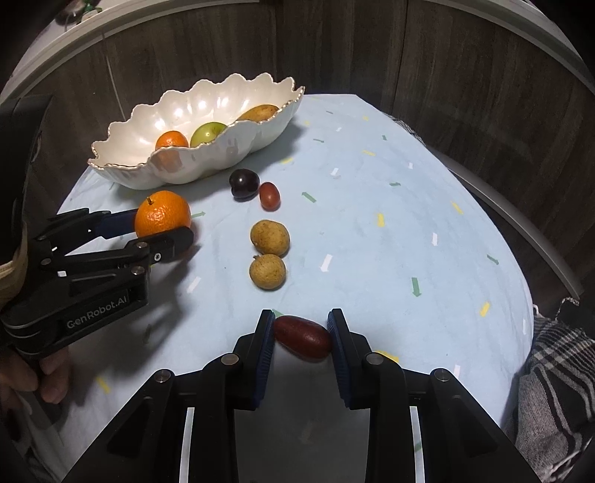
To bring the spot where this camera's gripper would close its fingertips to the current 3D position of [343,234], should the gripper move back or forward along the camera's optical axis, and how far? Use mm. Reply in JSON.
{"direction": "forward", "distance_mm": 43}

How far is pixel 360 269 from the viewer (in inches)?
6.05

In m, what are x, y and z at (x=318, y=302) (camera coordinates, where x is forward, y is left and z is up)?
(0.140, -0.011, -0.029)

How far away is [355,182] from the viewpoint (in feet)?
0.685

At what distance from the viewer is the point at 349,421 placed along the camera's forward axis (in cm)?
9.7

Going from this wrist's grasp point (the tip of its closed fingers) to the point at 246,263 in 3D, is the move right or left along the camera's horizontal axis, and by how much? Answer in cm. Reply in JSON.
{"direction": "left", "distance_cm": 3.9}

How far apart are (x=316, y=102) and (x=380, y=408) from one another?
0.439m

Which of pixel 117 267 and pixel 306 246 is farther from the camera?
pixel 306 246

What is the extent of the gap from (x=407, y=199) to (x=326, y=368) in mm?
163

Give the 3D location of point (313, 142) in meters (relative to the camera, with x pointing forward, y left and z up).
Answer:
(0.256, -0.015, 0.139)

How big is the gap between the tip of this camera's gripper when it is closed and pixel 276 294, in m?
0.025

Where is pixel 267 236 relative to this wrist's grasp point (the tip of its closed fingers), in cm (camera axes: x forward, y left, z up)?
(1.7, 2.3, 4.9)

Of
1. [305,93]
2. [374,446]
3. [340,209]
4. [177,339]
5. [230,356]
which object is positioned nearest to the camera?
[374,446]

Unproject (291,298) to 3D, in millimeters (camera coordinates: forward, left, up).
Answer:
(142, 6, -27)

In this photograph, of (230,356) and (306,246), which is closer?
(230,356)

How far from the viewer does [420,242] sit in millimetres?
166

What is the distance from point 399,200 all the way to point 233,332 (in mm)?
175

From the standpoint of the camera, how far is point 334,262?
0.158 m

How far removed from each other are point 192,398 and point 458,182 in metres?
0.295

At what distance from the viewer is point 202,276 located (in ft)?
0.496

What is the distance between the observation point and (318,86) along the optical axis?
1.497 ft

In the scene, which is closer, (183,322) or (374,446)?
(374,446)

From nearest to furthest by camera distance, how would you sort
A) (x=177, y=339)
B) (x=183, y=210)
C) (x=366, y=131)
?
(x=177, y=339)
(x=183, y=210)
(x=366, y=131)

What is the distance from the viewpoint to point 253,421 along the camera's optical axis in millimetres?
98

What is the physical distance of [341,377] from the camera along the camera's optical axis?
0.081 metres

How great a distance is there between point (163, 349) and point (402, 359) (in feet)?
0.485

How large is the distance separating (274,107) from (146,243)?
0.184 m
